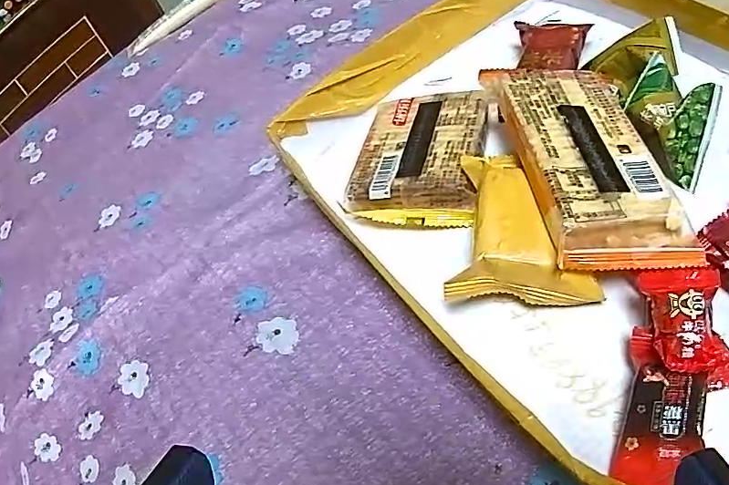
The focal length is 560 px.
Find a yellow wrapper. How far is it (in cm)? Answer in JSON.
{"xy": [513, 242], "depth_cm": 22.3}
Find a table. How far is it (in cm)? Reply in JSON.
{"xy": [406, 449], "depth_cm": 22.5}
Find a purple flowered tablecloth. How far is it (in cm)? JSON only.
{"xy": [267, 407], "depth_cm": 25.3}
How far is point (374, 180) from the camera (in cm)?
28.9
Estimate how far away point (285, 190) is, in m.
0.34
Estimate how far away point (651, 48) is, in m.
0.26
